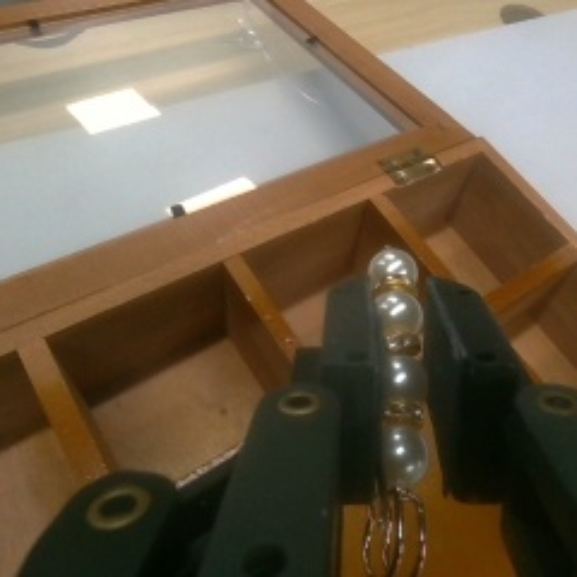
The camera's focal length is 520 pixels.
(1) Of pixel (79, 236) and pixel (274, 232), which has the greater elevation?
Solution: pixel (274, 232)
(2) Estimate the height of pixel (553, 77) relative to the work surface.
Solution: approx. 0.000m
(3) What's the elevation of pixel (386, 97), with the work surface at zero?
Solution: approx. 0.038m
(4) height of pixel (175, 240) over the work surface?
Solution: approx. 0.049m
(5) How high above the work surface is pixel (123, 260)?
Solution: approx. 0.049m
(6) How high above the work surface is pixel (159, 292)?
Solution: approx. 0.050m
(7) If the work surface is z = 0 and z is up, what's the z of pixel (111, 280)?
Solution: approx. 0.051m
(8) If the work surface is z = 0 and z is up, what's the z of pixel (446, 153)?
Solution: approx. 0.049m
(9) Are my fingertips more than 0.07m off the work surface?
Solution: yes
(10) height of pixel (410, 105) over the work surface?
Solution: approx. 0.042m
